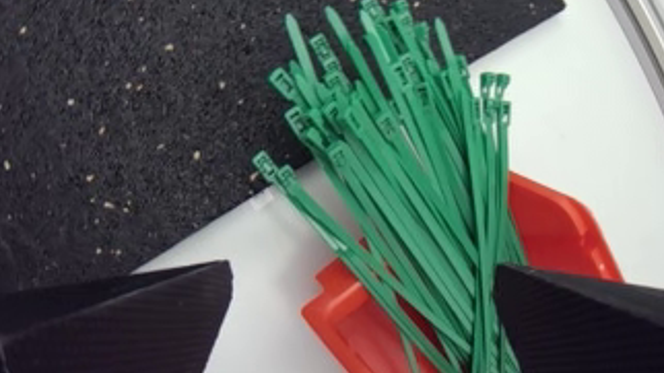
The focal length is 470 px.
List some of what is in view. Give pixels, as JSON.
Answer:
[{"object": "green cable ties", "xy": [409, 196]}]

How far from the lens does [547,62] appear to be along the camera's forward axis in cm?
36.3

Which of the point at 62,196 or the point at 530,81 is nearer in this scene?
the point at 62,196

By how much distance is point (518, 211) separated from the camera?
0.258 m

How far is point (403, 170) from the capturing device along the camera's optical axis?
231 millimetres

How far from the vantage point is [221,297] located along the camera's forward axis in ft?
0.354

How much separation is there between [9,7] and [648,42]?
22.30 inches

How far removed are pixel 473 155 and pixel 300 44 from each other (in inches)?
4.23

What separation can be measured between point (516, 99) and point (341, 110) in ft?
0.676

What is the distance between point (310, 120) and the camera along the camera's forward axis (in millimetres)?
210

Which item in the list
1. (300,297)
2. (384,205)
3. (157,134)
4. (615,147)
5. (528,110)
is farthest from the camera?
(615,147)

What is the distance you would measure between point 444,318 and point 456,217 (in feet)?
0.214

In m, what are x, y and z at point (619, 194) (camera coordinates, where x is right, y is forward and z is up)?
(0.266, 0.377, -0.012)

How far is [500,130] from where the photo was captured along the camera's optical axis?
0.243 meters

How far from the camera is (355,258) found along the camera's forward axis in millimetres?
236

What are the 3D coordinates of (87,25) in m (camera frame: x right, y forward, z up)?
(-0.163, 0.265, 0.102)

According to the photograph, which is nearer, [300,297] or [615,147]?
[300,297]

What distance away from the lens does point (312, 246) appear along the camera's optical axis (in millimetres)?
307
